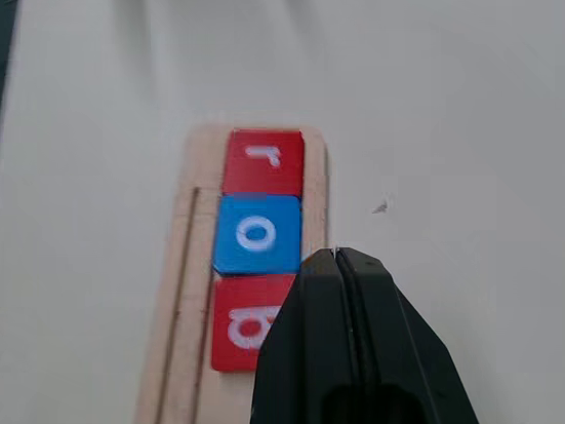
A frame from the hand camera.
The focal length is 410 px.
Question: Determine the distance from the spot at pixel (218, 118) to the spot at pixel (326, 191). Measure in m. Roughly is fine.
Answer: 0.06

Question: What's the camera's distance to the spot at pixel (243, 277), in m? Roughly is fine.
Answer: 0.14

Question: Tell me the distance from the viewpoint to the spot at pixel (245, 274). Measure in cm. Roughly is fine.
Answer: 14

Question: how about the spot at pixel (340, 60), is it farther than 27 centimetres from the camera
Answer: no

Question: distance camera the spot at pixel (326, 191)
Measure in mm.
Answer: 156

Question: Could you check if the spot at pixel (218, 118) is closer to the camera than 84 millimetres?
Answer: no

